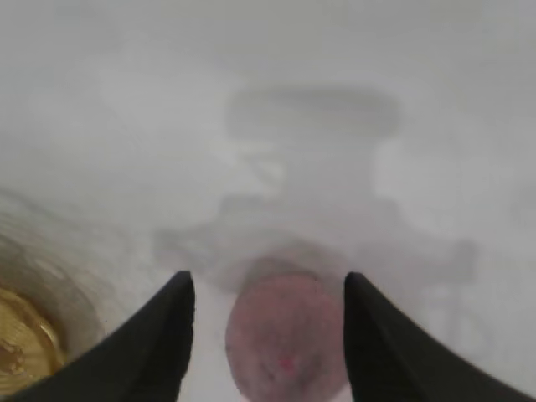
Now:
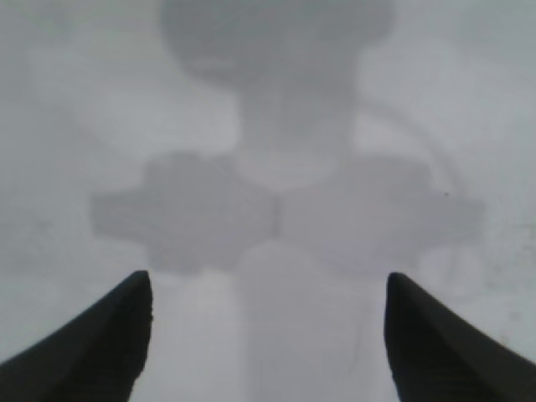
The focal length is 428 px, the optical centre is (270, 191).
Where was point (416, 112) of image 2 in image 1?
out of view
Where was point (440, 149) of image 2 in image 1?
out of view
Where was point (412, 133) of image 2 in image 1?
out of view
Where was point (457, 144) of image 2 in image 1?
out of view
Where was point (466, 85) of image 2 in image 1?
out of view
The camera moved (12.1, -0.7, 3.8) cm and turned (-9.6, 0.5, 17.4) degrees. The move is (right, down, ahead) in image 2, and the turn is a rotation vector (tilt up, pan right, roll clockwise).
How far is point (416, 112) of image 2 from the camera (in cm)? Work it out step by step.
Same point in image 1: out of view, so can't triangulate
Depth by eye ≈ 18.0 cm
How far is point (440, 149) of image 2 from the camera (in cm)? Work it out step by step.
Same point in image 1: out of view, so can't triangulate
Depth by eye ≈ 18.4 cm
